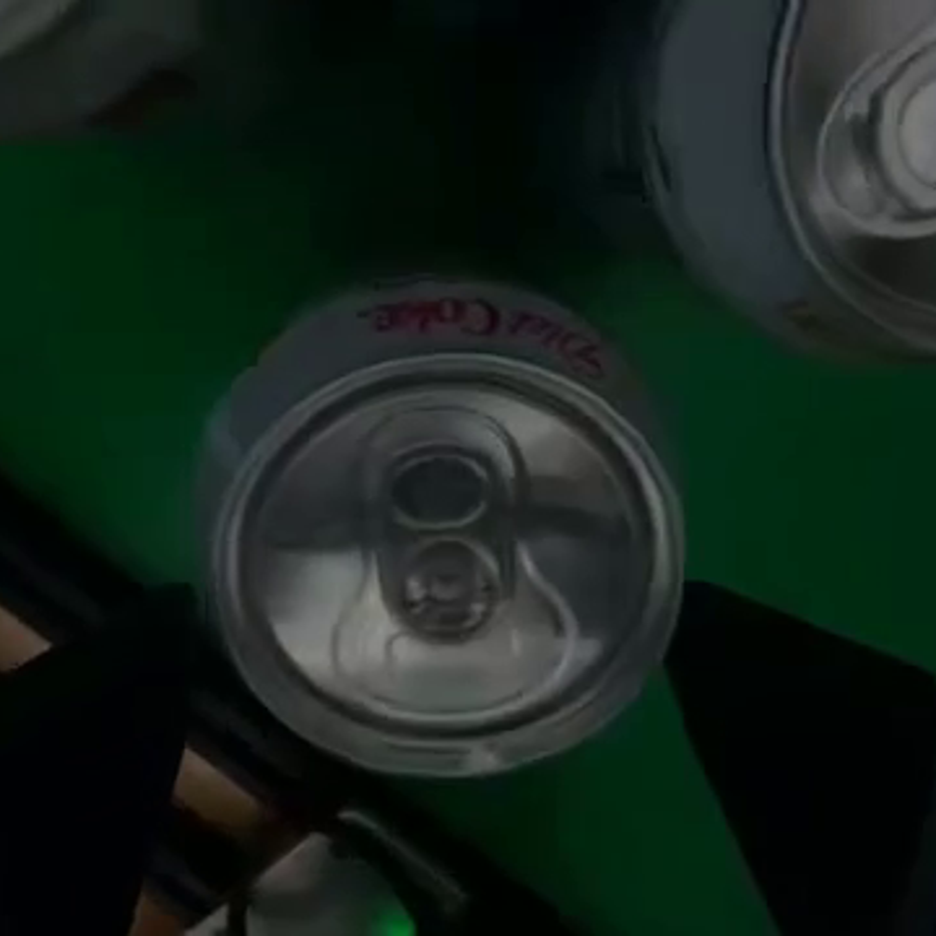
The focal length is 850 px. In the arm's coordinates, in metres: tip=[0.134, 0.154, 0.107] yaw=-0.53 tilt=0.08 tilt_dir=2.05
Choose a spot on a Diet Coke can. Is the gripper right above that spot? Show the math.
Diet Coke can: pixel (443, 534)
Spot straight below the gripper: (435, 624)
Gap right in the image ≈ 0.000 m
Gap up in the image ≈ 0.015 m
Image right, in the arm's axes = (cos(yaw), sin(yaw)) = (cos(-0.53), sin(-0.53)) = (0.863, -0.506)
Image up, in the arm's axes = (-sin(yaw), cos(yaw)) = (0.506, 0.863)
Move = gap right × image right + gap up × image up = 0.000 × (0.863, -0.506) + 0.015 × (0.506, 0.863) = (0.008, 0.013) m
New position = tip + move = (0.134, 0.154) + (0.008, 0.013) = (0.142, 0.167) m
Length of the move = √(0.008² + 0.013²) = 0.015 m
Lined up (within 0.02 m)? 0.015 < 0.02, so yes
